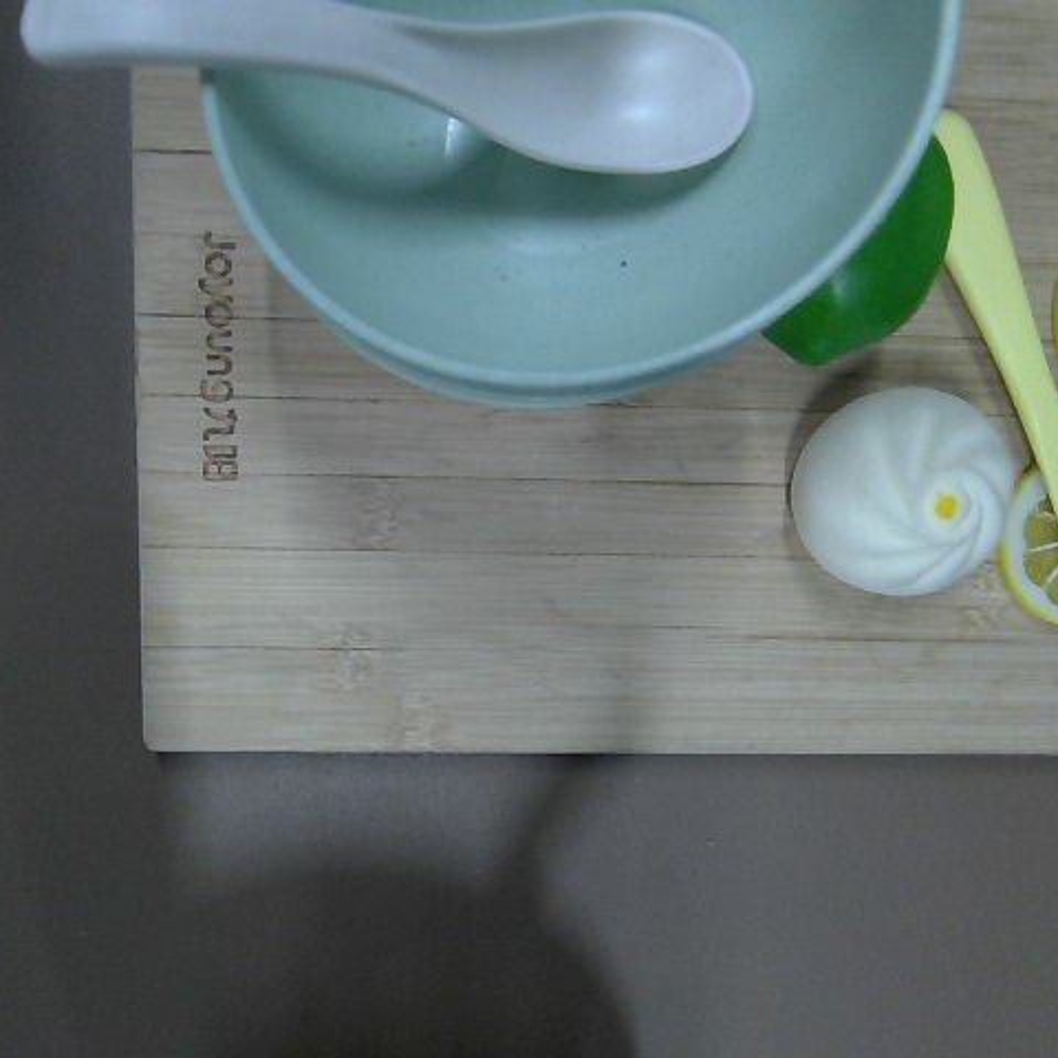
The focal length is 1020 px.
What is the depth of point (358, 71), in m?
0.20
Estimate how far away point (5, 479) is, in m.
0.31
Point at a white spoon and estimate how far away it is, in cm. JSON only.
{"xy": [618, 89], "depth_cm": 22.3}
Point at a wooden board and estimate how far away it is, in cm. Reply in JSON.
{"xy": [422, 571], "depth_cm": 30.6}
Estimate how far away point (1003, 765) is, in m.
0.33
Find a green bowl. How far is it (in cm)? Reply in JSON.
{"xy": [505, 281], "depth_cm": 23.3}
